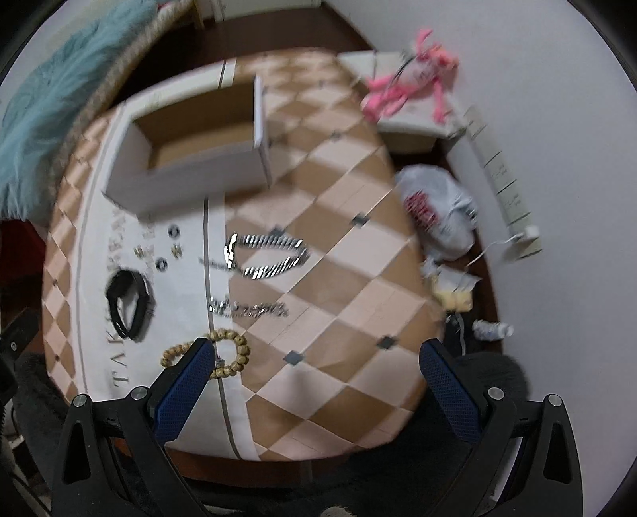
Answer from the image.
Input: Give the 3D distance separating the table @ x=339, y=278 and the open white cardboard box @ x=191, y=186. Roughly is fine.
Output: 18cm.
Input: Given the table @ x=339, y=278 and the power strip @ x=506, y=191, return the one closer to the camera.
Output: The table.
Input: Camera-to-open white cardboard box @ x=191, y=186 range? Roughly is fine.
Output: 22cm.
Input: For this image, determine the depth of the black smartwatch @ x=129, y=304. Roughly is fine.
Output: 22cm.
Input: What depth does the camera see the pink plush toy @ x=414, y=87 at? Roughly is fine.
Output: 57cm.
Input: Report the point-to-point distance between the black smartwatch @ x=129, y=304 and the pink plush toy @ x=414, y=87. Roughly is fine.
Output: 88cm.
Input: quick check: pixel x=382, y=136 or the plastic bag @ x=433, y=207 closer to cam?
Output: The plastic bag @ x=433, y=207.
